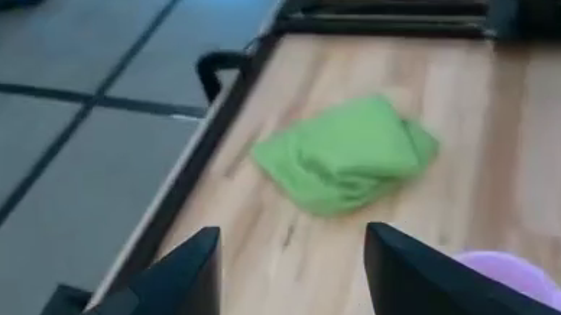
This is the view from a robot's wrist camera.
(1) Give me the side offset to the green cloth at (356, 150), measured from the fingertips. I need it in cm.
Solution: Right: 10.6cm.
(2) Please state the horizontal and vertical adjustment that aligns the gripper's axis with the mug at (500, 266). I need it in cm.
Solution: Right: 18.2cm, down: 14.0cm.
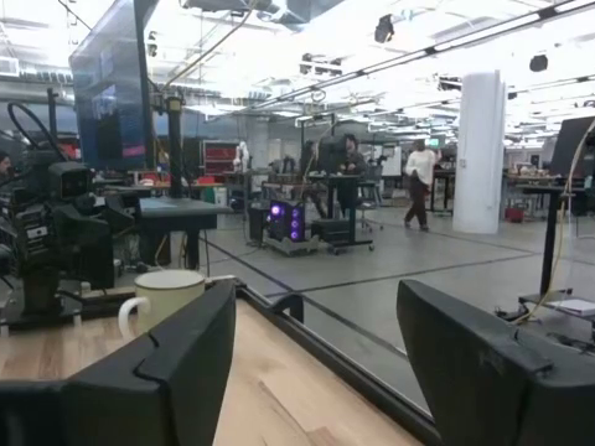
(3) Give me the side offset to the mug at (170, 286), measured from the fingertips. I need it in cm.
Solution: Left: 14.9cm.
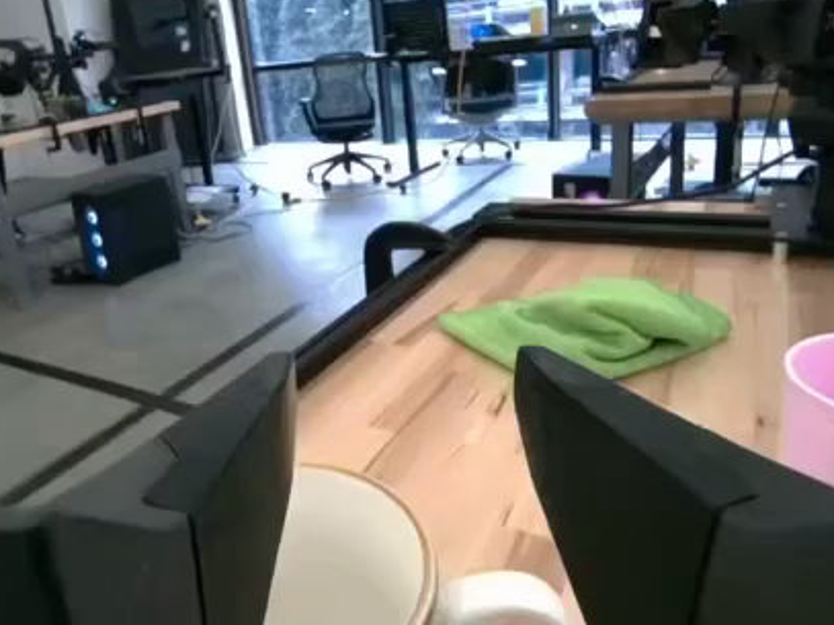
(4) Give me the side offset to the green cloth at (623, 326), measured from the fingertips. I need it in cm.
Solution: Right: 18.8cm.
